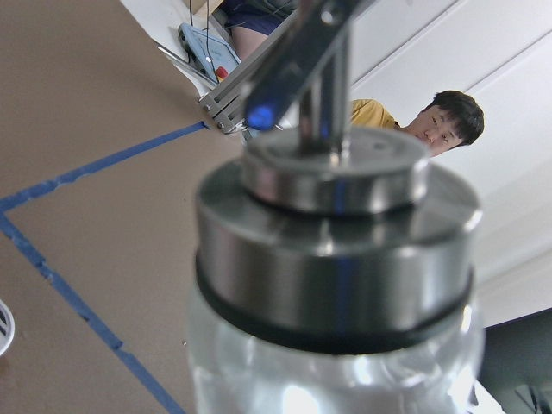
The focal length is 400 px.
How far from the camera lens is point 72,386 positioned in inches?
9.73

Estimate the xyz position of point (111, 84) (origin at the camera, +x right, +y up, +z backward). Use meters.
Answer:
(-0.193, 0.142, -0.466)

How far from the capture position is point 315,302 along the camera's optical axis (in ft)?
0.74

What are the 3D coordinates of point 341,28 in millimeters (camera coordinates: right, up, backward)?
(33, 91, -203)

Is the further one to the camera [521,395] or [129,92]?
[521,395]

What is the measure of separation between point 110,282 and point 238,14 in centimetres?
140.3

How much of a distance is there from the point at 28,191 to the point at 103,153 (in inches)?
3.87

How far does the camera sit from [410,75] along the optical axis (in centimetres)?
227.9

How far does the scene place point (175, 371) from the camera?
0.31m

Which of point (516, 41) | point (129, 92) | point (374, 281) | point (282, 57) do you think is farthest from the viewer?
point (516, 41)

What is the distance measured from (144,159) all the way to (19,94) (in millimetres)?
127

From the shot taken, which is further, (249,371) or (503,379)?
(503,379)

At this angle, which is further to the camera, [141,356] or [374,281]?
[141,356]

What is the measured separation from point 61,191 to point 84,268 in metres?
0.07

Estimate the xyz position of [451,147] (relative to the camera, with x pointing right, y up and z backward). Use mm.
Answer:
(637, 211, -1456)

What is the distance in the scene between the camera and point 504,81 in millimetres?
2178

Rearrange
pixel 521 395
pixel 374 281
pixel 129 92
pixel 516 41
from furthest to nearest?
pixel 516 41, pixel 521 395, pixel 129 92, pixel 374 281

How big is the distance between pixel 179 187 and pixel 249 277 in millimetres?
245

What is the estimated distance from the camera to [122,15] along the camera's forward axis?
1.917ft

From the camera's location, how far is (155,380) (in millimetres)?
295

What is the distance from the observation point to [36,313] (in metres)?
0.26

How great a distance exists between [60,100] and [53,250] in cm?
17.1

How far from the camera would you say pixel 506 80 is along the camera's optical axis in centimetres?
217.3
